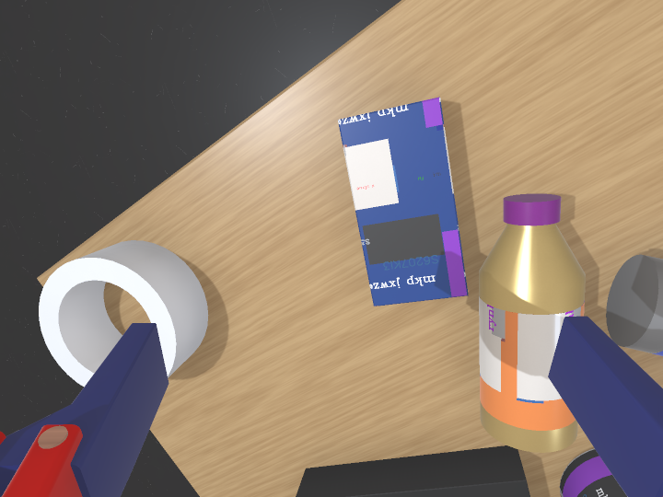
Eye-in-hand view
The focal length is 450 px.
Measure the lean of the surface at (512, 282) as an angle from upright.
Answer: 49°
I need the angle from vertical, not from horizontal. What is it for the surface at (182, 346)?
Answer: 0°
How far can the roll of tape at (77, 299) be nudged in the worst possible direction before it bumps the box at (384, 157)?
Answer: 13.4cm
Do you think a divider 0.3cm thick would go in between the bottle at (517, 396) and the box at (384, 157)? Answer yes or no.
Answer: yes
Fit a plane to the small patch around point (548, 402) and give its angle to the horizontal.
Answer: 11°
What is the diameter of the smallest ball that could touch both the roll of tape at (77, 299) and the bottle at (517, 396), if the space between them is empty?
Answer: 20.0cm
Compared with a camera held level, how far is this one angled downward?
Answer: 71°
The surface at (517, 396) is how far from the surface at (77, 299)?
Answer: 31.1cm
